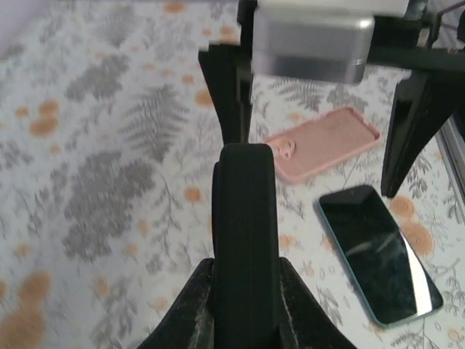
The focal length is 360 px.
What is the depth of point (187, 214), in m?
0.410
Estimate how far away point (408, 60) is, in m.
0.173
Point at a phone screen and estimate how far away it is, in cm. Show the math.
Pixel: (378, 253)
Endpoints: (347, 189), (411, 319)
Size in the image = √((411 − 347)² + (319 − 189)²) = 145 px
True size ≈ 14.4 cm
Distance = focal length × true size ÷ size in the image = 360 × 14.4 ÷ 145 = 35.8 cm
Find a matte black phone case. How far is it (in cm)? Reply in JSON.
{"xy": [243, 233], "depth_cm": 7.2}
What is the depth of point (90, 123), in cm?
51.0
